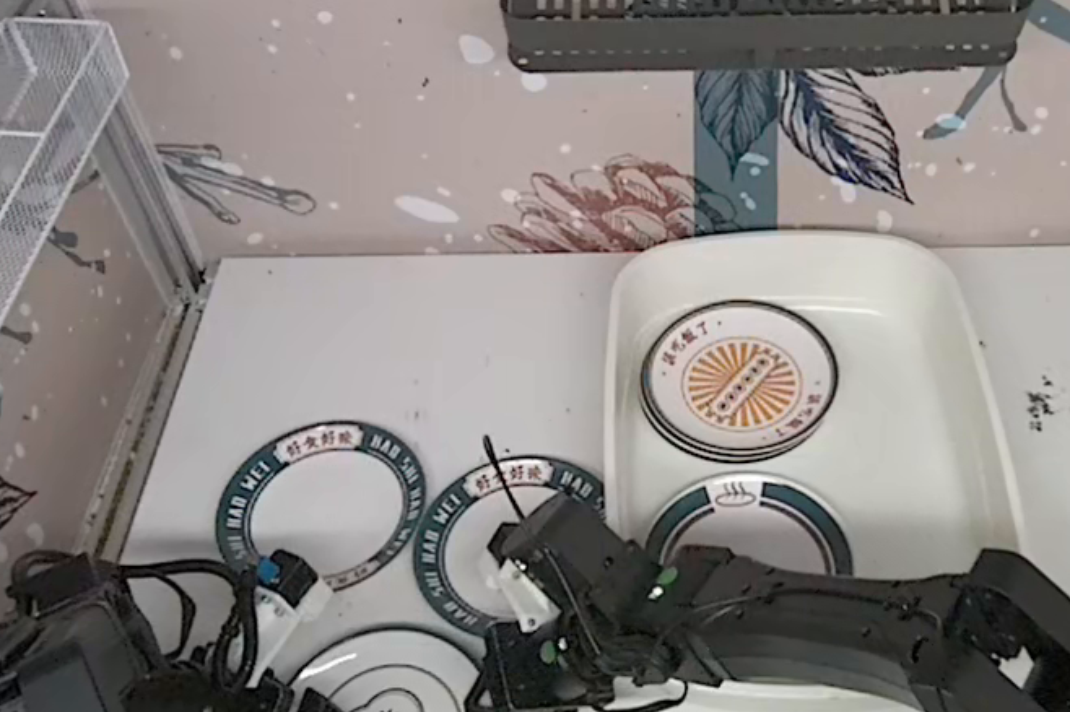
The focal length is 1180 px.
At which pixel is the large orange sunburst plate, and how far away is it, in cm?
(726, 382), 110.3 cm
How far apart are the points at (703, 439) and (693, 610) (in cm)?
35.8
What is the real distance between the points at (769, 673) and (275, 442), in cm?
58.6
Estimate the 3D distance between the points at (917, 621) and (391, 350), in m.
0.73
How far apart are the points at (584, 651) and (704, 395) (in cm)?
33.9
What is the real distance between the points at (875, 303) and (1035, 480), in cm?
23.3
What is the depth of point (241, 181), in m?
1.21
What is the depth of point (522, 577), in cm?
78.0
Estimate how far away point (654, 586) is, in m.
0.74
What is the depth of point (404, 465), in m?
1.06
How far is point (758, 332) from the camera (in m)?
1.15
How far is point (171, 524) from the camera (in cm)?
103.3
